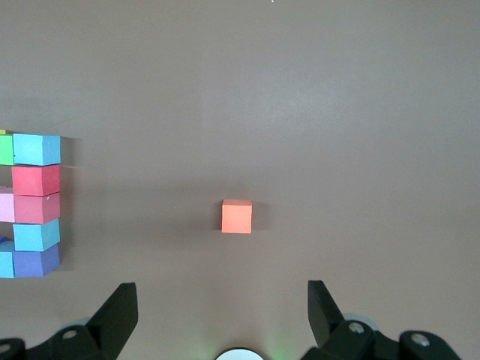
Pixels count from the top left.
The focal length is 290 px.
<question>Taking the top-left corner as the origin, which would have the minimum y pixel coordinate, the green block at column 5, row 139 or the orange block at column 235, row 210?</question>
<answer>the green block</answer>
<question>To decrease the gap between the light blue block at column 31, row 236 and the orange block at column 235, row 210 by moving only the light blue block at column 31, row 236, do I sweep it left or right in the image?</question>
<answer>right</answer>
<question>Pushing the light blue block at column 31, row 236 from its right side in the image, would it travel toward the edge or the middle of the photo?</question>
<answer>the edge</answer>
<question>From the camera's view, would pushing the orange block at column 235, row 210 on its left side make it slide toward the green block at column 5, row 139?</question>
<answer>no</answer>
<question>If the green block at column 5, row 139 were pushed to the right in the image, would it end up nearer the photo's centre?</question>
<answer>yes</answer>
